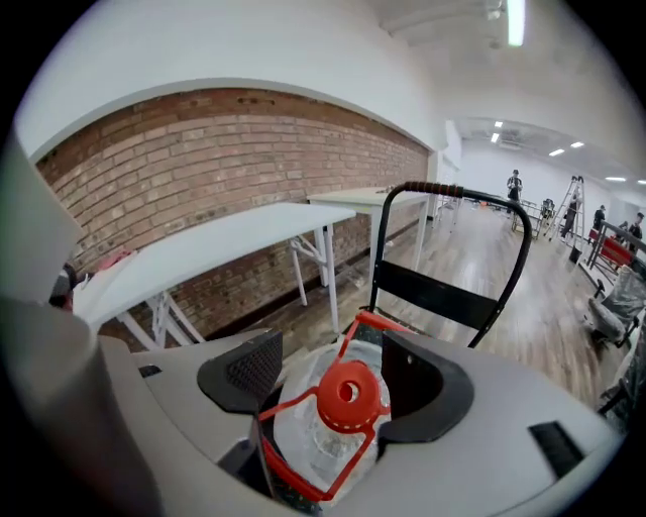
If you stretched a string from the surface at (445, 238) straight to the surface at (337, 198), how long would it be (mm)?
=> approximately 2127 mm
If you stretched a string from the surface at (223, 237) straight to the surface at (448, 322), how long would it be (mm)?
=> approximately 1308 mm
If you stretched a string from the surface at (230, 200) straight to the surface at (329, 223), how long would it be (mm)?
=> approximately 623 mm
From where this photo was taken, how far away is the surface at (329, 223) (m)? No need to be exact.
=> approximately 0.44 m
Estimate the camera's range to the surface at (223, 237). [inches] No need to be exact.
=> approximately 15 in
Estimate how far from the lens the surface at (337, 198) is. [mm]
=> approximately 809 mm
